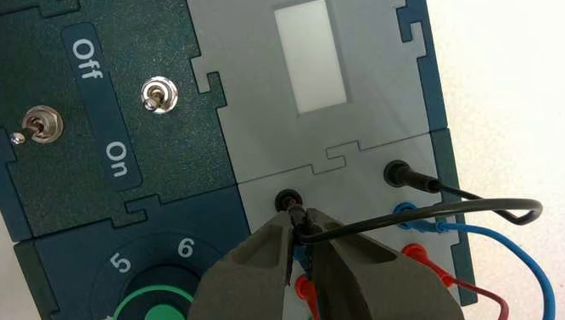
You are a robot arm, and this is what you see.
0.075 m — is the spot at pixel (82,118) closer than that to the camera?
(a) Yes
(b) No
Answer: b
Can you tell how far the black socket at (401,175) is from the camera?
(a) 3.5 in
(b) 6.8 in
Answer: b
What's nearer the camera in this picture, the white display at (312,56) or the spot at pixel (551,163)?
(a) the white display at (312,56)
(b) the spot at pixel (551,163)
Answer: a
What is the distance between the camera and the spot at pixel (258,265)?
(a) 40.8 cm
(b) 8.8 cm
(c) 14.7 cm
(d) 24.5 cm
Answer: b
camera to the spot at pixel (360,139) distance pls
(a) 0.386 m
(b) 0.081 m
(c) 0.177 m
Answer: c
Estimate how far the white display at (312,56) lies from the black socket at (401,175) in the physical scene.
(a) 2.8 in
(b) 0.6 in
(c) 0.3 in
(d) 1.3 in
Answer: a
